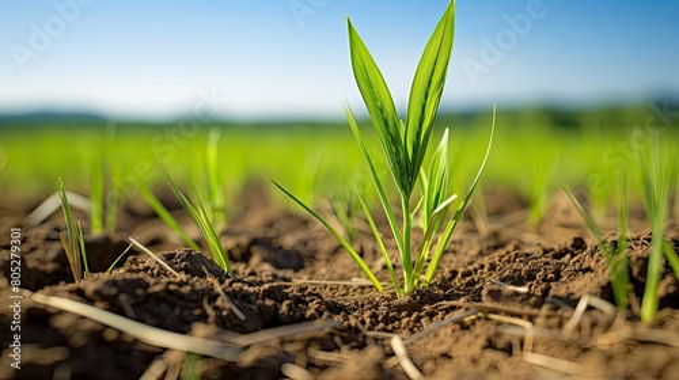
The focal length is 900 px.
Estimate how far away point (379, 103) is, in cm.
47.8
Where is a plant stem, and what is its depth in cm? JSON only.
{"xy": [406, 244], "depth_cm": 47.9}
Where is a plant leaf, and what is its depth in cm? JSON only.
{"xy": [459, 209], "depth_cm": 47.9}
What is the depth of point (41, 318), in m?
0.414
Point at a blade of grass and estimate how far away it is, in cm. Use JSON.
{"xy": [656, 224], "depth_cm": 40.0}
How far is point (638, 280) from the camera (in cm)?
43.1
